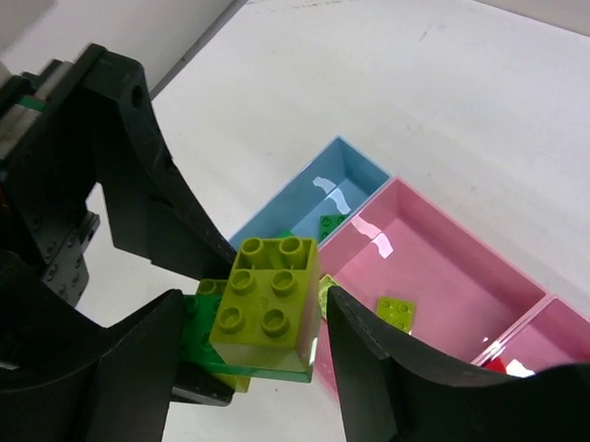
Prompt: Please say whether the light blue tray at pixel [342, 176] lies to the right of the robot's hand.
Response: Yes.

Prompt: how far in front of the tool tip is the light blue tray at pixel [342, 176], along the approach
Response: Approx. 25.4 centimetres.

